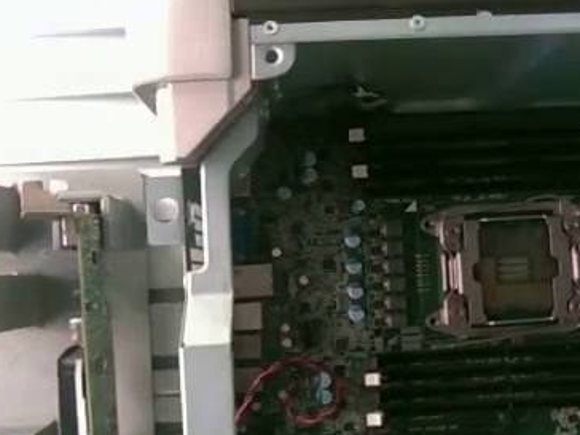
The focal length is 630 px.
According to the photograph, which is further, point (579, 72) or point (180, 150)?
point (579, 72)

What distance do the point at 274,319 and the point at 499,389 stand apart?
13.4cm

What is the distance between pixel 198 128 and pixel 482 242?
0.663 ft

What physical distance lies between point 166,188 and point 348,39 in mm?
82

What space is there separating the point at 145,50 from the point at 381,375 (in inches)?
8.50

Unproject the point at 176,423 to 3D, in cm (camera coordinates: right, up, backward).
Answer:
(-6.8, -12.3, -36.9)

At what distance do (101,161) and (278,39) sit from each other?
20.1cm

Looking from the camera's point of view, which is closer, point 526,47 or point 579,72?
point 526,47

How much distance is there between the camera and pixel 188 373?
0.205 metres

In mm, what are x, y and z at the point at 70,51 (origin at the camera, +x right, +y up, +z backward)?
(-132, 100, -389)

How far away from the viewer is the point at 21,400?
36.2 cm

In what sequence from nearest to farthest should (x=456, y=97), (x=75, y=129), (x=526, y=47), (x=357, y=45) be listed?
(x=357, y=45)
(x=526, y=47)
(x=456, y=97)
(x=75, y=129)

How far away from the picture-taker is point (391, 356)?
1.140ft

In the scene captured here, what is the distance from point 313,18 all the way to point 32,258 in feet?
0.790

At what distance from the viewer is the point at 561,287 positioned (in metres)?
0.349

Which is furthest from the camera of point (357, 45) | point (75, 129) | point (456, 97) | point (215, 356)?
point (75, 129)

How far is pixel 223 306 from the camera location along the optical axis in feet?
0.712

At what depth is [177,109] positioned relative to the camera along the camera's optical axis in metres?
0.216

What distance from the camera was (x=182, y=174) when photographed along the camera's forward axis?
0.227 metres

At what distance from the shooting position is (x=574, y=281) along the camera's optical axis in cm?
35.0

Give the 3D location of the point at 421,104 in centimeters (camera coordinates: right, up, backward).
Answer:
(7.3, 6.2, -34.9)

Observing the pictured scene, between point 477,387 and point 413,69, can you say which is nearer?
point 413,69

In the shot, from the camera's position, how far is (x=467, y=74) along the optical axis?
298 millimetres
